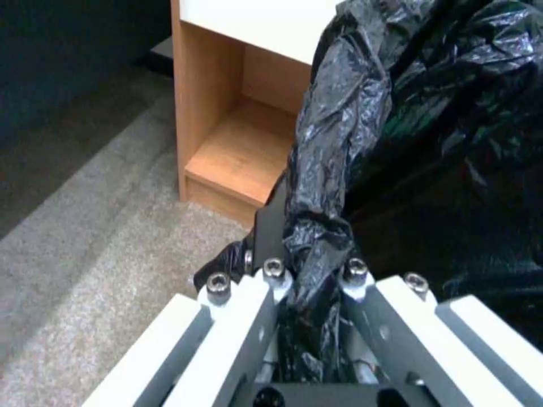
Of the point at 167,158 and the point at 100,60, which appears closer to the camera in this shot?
the point at 100,60

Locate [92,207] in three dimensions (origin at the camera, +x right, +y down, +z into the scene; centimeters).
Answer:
(-34.9, 0.6, 54.0)

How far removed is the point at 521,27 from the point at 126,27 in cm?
52.1

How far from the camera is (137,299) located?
445 millimetres

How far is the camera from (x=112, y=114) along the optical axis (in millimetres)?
737

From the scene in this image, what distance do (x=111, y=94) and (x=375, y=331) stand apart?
0.907 m

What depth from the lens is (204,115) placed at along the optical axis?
0.563 meters

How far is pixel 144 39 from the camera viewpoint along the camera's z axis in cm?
51.2

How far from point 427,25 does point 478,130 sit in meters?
0.052

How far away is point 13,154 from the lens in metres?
0.591

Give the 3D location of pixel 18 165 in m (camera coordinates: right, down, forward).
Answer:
(-0.525, -0.059, 0.573)

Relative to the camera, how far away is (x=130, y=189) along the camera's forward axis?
0.584m

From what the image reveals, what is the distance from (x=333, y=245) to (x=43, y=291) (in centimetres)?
51.0

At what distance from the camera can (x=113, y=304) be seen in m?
0.434

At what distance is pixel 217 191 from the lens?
1.829 feet

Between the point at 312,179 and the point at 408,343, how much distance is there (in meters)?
0.049

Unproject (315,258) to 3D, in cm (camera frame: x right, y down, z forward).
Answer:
(1.5, 1.4, 9.2)

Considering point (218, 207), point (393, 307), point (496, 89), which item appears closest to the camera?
point (393, 307)

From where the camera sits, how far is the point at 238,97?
0.738 metres

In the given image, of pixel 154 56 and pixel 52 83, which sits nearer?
pixel 52 83

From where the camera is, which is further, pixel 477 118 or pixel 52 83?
pixel 52 83

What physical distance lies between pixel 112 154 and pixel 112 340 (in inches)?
14.26

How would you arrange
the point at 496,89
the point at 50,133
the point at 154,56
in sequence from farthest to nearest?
the point at 154,56
the point at 50,133
the point at 496,89
